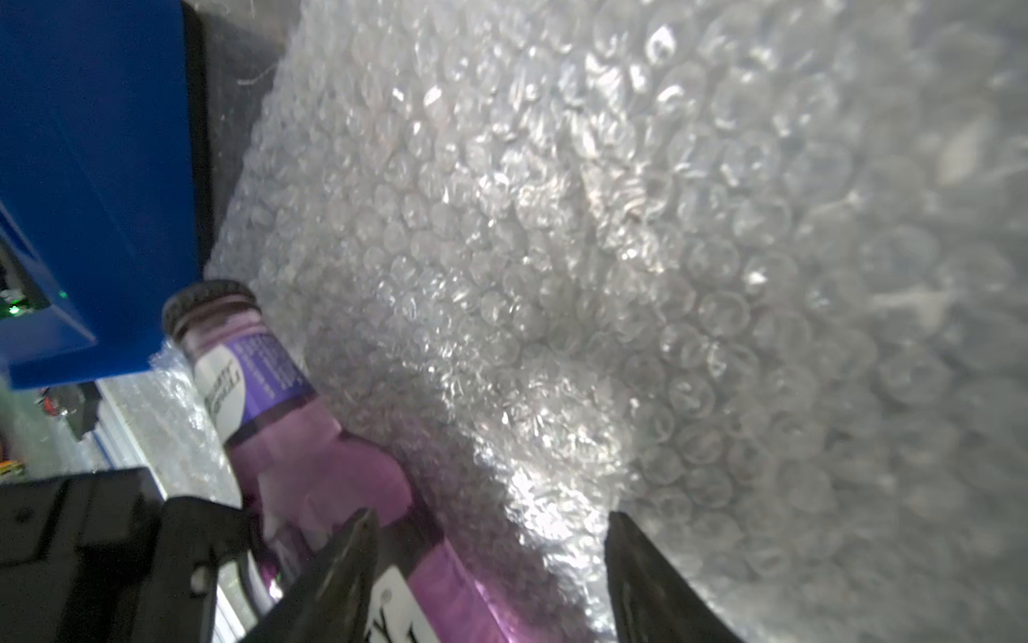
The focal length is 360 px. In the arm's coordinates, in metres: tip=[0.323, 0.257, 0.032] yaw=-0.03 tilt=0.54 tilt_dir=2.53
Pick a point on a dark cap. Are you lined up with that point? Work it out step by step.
Dark cap: pixel (209, 294)
Going straight down, the gripper lands at: (529, 480)
Offset right in the picture ≈ -0.103 m
Offset up in the picture ≈ 0.053 m
Picture right, in the arm's axes = (cos(yaw), sin(yaw)) = (cos(-0.03), sin(-0.03)) = (1.000, -0.030)
Picture up, in the arm's axes = (-sin(yaw), cos(yaw)) = (0.030, 1.000)
Move = offset right × picture right + offset up × picture up = -0.103 × (1.000, -0.030) + 0.053 × (0.030, 1.000) = (-0.101, 0.056) m
Target = tip + move = (0.323, 0.257) + (-0.101, 0.056) = (0.222, 0.313) m
Distance to move = √((-0.101)² + 0.056²) = 0.115 m
Lined up (within 0.02 m)? 0.115 ≥ 0.02, so no
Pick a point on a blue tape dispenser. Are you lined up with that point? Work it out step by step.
Blue tape dispenser: pixel (83, 167)
Going straight down, the gripper lands at: (529, 480)
Offset right in the picture ≈ -0.158 m
Offset up in the picture ≈ 0.093 m
Picture right, in the arm's axes = (cos(yaw), sin(yaw)) = (cos(-0.03), sin(-0.03)) = (1.000, -0.030)
Picture up, in the arm's axes = (-sin(yaw), cos(yaw)) = (0.030, 1.000)
Move = offset right × picture right + offset up × picture up = -0.158 × (1.000, -0.030) + 0.093 × (0.030, 1.000) = (-0.155, 0.098) m
Target = tip + move = (0.323, 0.257) + (-0.155, 0.098) = (0.168, 0.355) m
Distance to move = √((-0.155)² + 0.098²) = 0.183 m
Lined up (within 0.02 m)? 0.183 ≥ 0.02, so no
